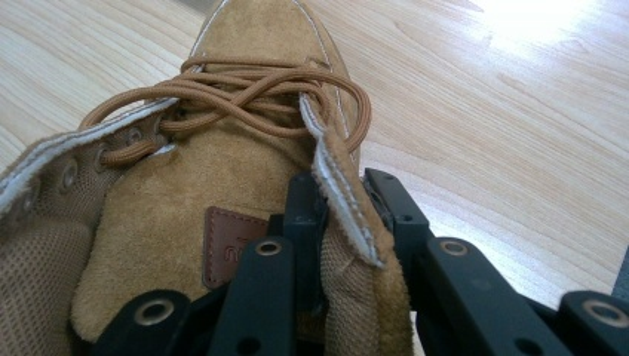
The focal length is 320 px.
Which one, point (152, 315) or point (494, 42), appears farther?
point (494, 42)

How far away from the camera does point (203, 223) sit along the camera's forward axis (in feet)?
0.301

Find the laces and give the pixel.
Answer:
(245,97)

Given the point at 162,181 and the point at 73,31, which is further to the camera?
the point at 73,31

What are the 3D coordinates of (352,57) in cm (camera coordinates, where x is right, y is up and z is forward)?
(3.1, 9.6, 25.4)

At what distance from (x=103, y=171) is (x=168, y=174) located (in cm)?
1.8

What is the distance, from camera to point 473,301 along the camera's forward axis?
0.187 feet

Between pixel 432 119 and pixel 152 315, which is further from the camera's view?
pixel 432 119

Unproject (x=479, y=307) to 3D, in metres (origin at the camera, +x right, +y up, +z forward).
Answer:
(0.029, -0.022, 0.055)

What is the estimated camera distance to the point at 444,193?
0.708 feet

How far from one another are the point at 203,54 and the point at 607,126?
27.7cm

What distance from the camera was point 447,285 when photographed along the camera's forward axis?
6.2 cm

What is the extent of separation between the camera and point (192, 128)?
116mm

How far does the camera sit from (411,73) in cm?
24.8

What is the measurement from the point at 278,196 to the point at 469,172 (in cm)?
16.1

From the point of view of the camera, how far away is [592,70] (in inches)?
9.66

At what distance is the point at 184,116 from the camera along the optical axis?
12.1 cm

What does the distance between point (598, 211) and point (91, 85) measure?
37.6 cm
